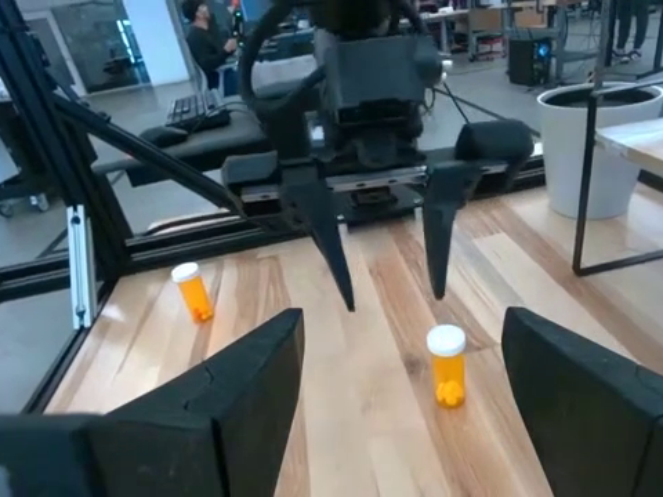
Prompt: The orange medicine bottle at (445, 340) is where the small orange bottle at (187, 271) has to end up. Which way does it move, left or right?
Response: Right.

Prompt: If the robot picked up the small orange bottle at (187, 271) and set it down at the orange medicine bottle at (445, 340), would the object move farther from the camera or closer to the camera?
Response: Closer.

